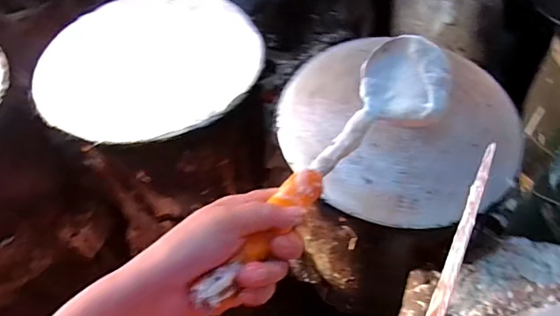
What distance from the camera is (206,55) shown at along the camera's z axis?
84.9 centimetres

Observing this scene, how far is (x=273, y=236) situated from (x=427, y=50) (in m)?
0.295

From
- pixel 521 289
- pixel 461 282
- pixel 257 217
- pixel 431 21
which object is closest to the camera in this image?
pixel 257 217

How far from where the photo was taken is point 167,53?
86.5cm

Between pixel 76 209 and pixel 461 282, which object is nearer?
pixel 461 282

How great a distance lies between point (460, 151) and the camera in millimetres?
667

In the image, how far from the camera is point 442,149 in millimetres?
667

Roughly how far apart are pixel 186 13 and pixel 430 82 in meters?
0.592

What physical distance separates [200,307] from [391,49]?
354 millimetres

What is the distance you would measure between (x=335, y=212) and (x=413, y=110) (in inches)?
8.81

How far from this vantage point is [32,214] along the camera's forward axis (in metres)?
0.968

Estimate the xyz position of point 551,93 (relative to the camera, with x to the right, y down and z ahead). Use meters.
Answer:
(0.611, -0.145, 0.959)

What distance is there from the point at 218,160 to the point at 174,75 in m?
0.171

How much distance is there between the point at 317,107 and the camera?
738mm

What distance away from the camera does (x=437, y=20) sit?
103.7 centimetres

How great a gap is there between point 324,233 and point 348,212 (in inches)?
5.76

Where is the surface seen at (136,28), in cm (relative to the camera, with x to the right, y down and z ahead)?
(-28.1, -25.6, 90.9)

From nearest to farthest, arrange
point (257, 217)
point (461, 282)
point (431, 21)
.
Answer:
point (257, 217)
point (461, 282)
point (431, 21)

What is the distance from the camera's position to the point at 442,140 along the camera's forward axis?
0.674m

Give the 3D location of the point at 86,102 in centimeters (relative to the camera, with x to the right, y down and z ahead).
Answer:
(-32.9, -9.5, 79.6)

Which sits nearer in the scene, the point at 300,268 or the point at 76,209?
the point at 300,268

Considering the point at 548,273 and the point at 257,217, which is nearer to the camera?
the point at 257,217

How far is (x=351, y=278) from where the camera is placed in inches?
33.12
